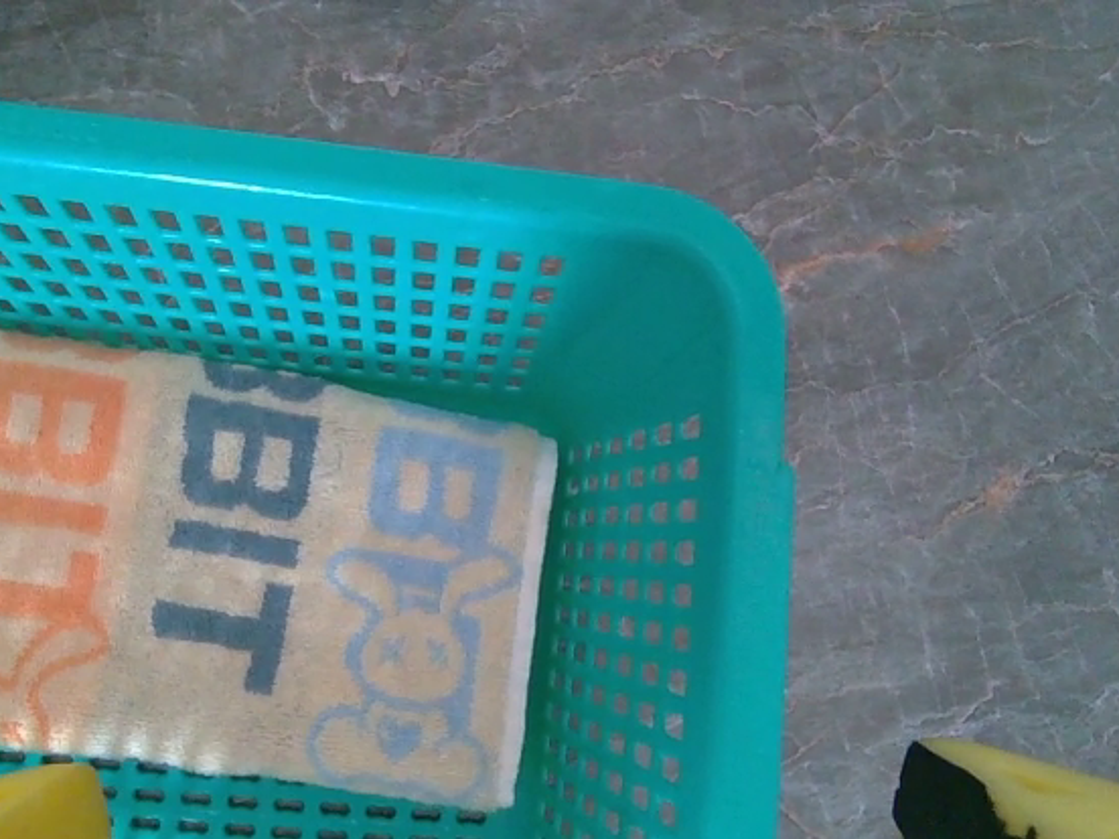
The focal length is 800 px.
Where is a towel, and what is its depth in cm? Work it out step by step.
Location: (169, 558)
Endpoints: (155, 758), (206, 360)
Apparent size = √((206 - 155)² + (758 - 360)²) = 401 px
Physical size ≈ 12.3 cm
Distance from the camera = focal length × physical size / apparent size = 800 × 12.3 / 401 = 24.5 cm
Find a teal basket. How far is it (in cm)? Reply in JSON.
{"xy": [599, 313], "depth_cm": 21.4}
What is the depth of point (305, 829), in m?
0.259
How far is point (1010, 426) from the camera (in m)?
0.301
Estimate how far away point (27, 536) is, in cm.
24.1
